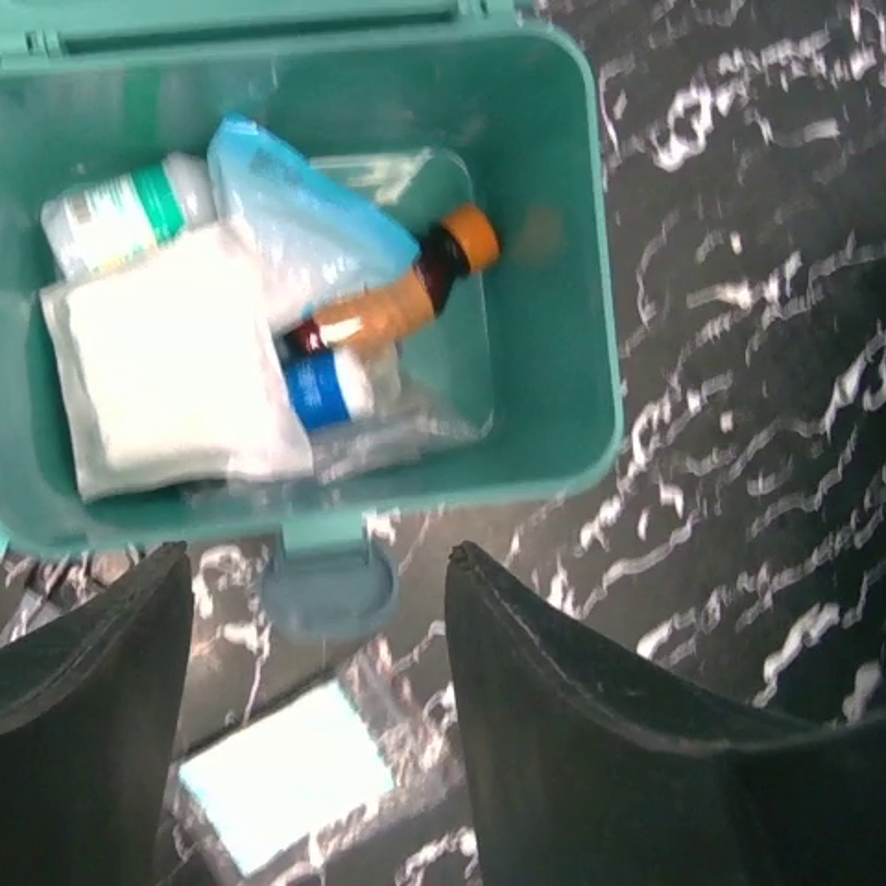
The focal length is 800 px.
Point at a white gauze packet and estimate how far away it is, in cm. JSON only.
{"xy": [165, 349], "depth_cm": 30.6}
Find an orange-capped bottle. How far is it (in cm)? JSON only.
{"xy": [360, 323], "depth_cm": 33.0}
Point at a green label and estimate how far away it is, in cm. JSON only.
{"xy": [154, 189], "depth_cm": 32.7}
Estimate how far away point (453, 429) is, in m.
0.337
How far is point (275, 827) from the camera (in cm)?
40.2
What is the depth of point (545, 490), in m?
0.273
